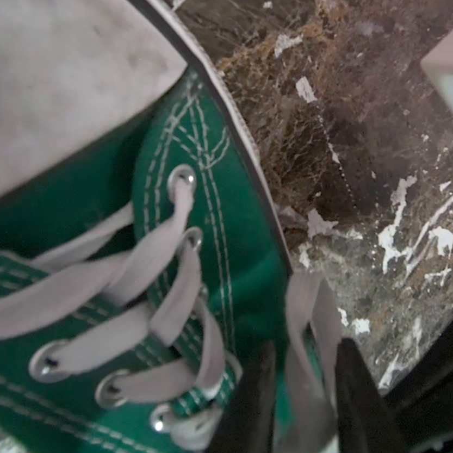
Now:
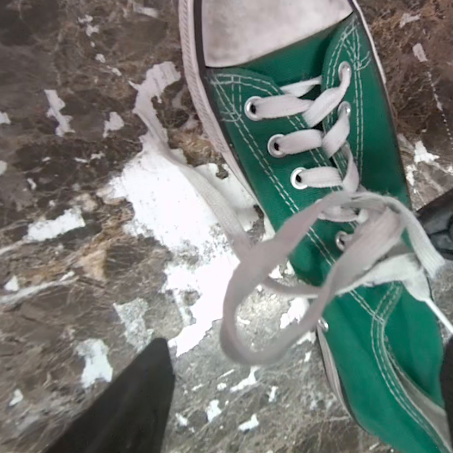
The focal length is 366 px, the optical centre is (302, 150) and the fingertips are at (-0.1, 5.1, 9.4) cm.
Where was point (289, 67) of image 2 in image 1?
[51, 207]
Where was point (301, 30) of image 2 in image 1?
[71, 137]
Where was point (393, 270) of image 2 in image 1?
out of view
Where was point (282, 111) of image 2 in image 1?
[50, 310]
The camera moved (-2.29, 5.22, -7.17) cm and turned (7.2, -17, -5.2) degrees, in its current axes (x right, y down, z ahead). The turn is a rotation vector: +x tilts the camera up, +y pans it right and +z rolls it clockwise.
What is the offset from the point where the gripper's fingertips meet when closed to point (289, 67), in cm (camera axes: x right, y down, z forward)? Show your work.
Same point in image 1: (51, 207)
Lens distortion: small
Without the rotation = (51, 207) rotated by (-7.2, 17, 5.2) degrees = (178, 228)
Disparity in y = 228 - 67 = 161 px
Pixels from centre = 228 - 150 = 78 px
Depth = (focal length * move down - pixels from centre * move ahead) / disparity = (366 * 5.22 - 78 * (-7.17)) / 161 = (1910.52 - (-559.26)) / 161 = 2469.78 / 161 = 15.3 cm
Right of the camera ≈ -0.6 cm
Down from the camera ≈ -3.3 cm
From the fingertips = (right, down, depth) - fingertips = (-0.6, -3.3, 15.3) - (-0.1, 5.1, 9.4) = (-0.5, -8.4, 5.9) cm
Between the fingers? no
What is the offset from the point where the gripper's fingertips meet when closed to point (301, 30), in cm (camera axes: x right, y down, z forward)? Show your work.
Same point in image 1: (71, 137)
Lens distortion: small
Without the rotation = (71, 137) rotated by (-7.2, 17, 5.2) degrees = (202, 168)
Disparity in y = 168 - 30 = 138 px
Pixels from centre = 168 - 150 = 18 px
Depth = (focal length * move down - pixels from centre * move ahead) / disparity = (366 * 5.22 - 18 * (-7.17)) / 138 = (1910.52 - (-129.06)) / 138 = 2039.58 / 138 = 14.8 cm
Right of the camera ≈ -0.1 cm
Down from the camera ≈ -4.6 cm
From the fingertips = (right, down, depth) - fingertips = (-0.1, -4.6, 14.8) - (-0.1, 5.1, 9.4) = (0.0, -9.7, 5.4) cm
Between the fingers? no
